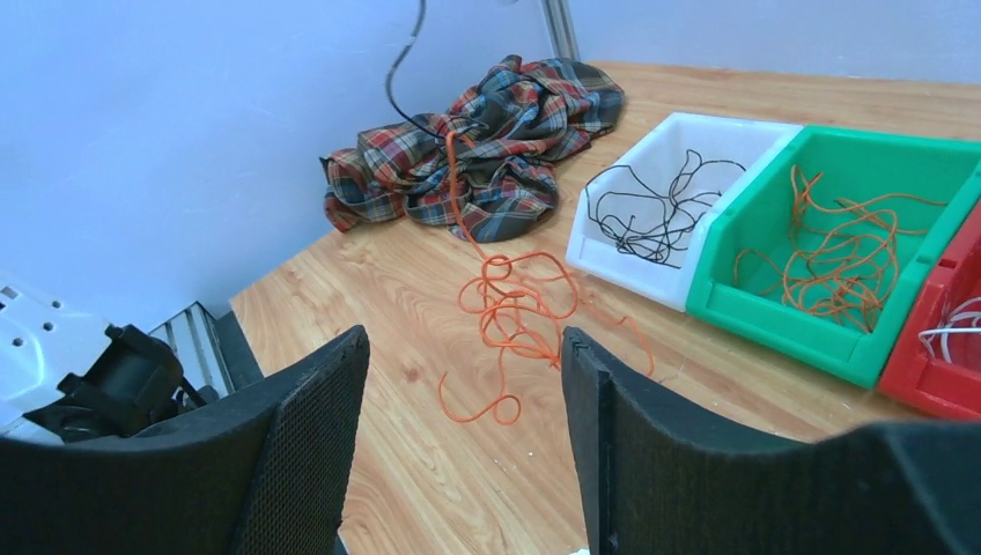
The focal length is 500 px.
**Question:** Suppose the red tray at 931,384 gets bumped rightward in the photo. Does that move it toward the centre?
**Answer:** no

**Question:** Suppose the image is mirrored so that its top and bottom trade places. Is the red tray at 931,384 then on the left or right side?
**Answer:** right

**Question:** If the image is split into two equal columns numbered 0 and 1 from the left, which holds the white bin at 744,141, column 1 or column 0?
**Answer:** column 1

